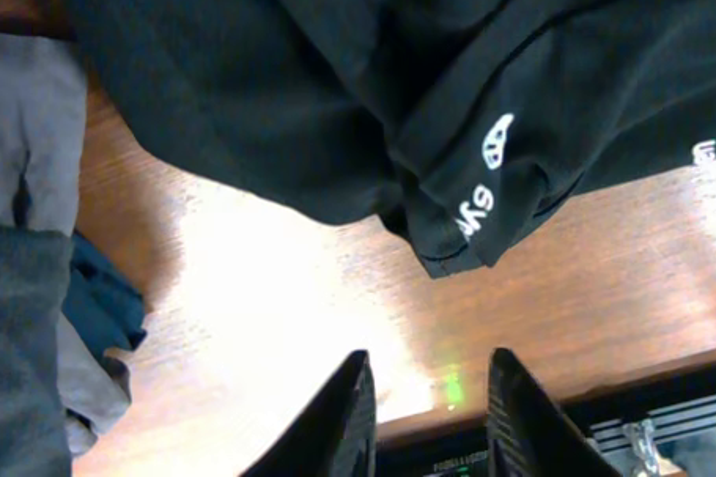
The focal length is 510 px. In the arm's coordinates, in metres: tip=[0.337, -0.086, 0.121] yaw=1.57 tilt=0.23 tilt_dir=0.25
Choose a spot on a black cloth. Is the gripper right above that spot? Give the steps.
Black cloth: pixel (403, 52)
Spot straight below the gripper: (419, 140)
Offset right in the image ≈ -0.004 m
Offset up in the image ≈ 0.023 m
Image right, in the arm's axes = (cos(yaw), sin(yaw)) = (cos(1.57), sin(1.57)) = (0.001, 1.000)
Image up, in the arm's axes = (-sin(yaw), cos(yaw)) = (-1.000, 0.001)
Move = offset right · image right + offset up · image up = -0.004 · (0.001, 1.000) + 0.023 · (-1.000, 0.001) = (-0.023, -0.004) m
Target = tip + move = (0.337, -0.086) + (-0.023, -0.004) = (0.314, -0.090) m
Distance to move = √((-0.023)² + (-0.004)²) = 0.023 m
Lined up (within 0.02 m)? 0.023 ≥ 0.02, so no
